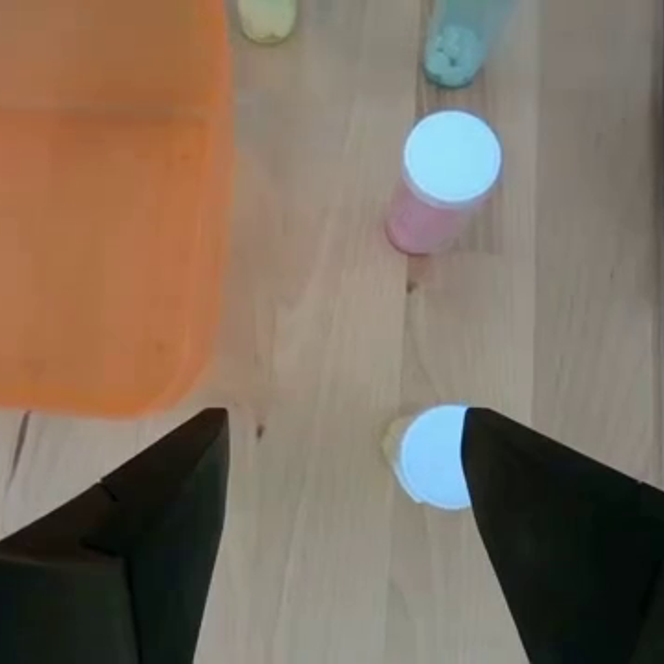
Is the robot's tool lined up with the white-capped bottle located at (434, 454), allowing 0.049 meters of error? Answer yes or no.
Yes.
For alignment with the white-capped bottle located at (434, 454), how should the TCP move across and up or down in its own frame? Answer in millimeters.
right by 27, down by 25
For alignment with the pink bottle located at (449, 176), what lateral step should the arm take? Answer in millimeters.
right by 34
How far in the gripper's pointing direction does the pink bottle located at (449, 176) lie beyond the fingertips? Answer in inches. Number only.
2.9
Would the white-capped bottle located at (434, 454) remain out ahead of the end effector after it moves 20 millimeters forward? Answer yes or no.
Yes.
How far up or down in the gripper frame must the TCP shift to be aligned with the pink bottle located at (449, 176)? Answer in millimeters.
up by 41
